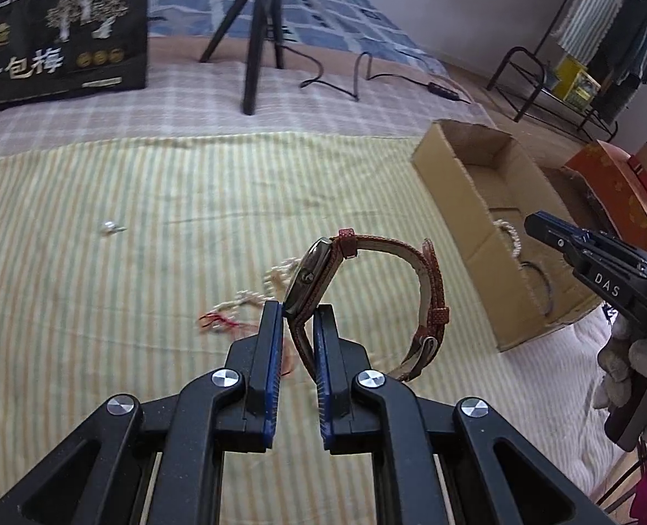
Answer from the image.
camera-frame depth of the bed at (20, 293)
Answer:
6.7 inches
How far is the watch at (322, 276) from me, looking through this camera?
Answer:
4.5 inches
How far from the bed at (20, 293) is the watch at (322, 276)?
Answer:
8.8 inches
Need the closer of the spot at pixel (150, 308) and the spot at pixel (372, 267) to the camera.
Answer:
The spot at pixel (150, 308)
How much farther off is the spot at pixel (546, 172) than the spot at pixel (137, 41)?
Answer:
41.7 inches
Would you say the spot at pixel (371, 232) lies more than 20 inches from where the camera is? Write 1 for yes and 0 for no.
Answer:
0
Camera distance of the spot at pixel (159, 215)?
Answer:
9.7 inches
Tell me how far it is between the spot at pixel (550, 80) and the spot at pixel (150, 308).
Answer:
87.9 inches
